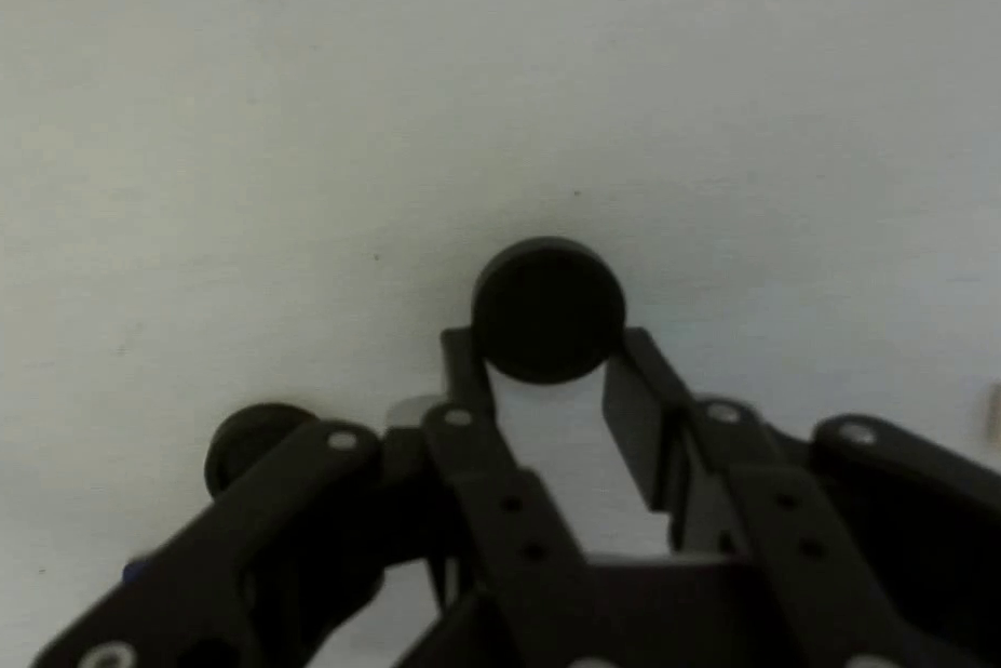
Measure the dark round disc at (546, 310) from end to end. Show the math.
Physical size ≈ 3.2 cm
Edge pixels: (473, 310), (625, 310)
Size in the image = 625 − 473 = 152 px
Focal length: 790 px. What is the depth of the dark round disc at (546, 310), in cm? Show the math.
Distance = focal length × physical size ÷ size in the image = 790 × 3.2 ÷ 152 = 16.6 cm
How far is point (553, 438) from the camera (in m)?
0.196
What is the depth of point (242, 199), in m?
0.166
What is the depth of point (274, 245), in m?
0.170
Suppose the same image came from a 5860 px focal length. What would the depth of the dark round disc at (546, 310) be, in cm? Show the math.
Distance = focal length × physical size ÷ size in the image = 5860 × 3.2 ÷ 152 = 123.4 cm
